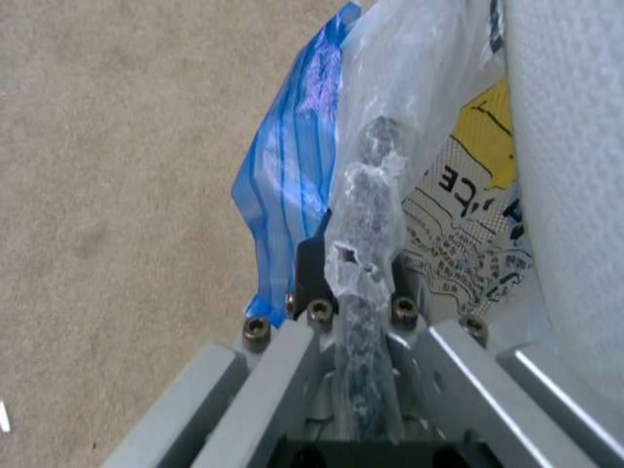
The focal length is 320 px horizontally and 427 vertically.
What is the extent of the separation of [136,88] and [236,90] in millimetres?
172

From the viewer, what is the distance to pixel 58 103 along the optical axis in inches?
20.04

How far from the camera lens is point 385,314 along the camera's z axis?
0.103 m

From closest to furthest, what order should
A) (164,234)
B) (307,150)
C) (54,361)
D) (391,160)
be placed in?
(391,160) < (307,150) < (54,361) < (164,234)

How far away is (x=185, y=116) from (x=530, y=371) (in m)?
0.575

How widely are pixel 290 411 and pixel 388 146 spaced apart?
0.250 ft

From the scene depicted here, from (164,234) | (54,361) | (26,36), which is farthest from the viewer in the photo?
(26,36)

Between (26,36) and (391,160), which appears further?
(26,36)

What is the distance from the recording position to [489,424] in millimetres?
70

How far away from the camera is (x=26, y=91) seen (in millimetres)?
505

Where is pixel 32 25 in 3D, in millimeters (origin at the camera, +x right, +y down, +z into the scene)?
(-494, -278, 550)

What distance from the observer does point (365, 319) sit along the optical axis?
100 millimetres

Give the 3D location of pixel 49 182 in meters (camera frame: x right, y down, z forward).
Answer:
(-0.389, -0.059, 0.460)

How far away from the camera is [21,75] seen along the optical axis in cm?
51.4

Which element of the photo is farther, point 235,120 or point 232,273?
point 235,120

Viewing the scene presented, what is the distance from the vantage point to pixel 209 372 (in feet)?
0.261

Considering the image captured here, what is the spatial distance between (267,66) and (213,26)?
0.129m

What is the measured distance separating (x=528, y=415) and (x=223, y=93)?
1.973 ft

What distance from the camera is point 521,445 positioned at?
0.063 metres

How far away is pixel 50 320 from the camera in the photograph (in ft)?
1.308

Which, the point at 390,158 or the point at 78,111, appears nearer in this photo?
the point at 390,158

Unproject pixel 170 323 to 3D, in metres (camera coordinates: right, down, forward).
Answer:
(-0.194, 0.090, 0.430)

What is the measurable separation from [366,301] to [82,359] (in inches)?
17.06
